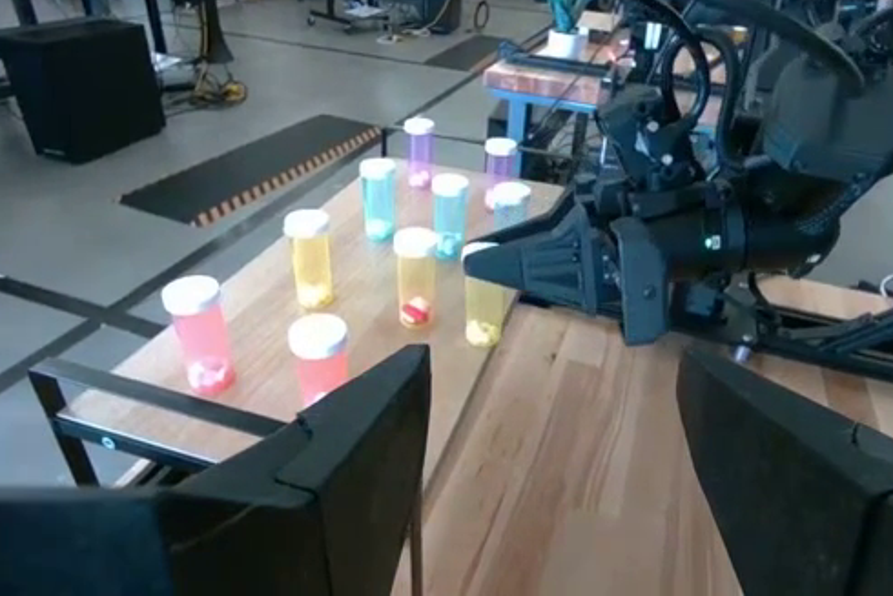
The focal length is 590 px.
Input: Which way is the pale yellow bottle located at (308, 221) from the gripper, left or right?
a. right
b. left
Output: b. left
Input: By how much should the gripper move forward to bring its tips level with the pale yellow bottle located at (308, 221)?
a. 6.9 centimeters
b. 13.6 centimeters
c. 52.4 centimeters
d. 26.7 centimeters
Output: d. 26.7 centimeters
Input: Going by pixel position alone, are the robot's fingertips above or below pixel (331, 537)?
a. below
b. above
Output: b. above
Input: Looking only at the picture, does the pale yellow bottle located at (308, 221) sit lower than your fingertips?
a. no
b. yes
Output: a. no
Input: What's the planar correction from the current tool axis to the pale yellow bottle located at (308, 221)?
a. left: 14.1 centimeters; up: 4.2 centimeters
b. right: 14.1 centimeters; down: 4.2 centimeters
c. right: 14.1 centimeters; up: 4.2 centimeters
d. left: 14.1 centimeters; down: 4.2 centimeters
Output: d. left: 14.1 centimeters; down: 4.2 centimeters
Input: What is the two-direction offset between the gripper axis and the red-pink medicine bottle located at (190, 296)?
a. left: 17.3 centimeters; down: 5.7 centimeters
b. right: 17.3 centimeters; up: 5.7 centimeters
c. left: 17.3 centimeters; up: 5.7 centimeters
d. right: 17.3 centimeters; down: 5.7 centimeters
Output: a. left: 17.3 centimeters; down: 5.7 centimeters
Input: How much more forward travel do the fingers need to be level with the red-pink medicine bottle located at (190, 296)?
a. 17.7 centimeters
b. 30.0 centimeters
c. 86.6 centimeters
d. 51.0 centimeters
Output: a. 17.7 centimeters
